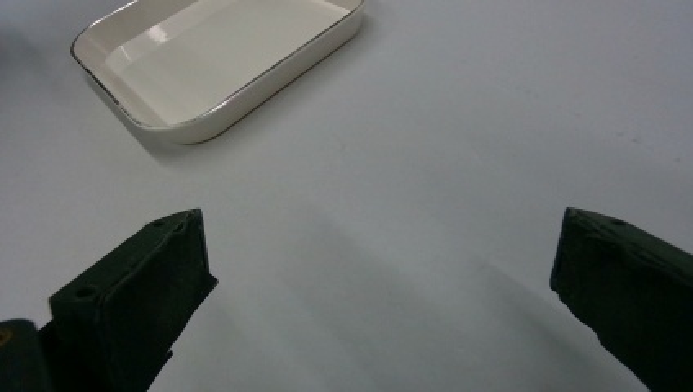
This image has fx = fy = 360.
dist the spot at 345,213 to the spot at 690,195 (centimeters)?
12.1
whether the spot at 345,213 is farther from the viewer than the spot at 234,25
No
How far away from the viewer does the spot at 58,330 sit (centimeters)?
5.5
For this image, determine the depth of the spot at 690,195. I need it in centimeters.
12.2
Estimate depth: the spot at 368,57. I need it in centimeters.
19.5
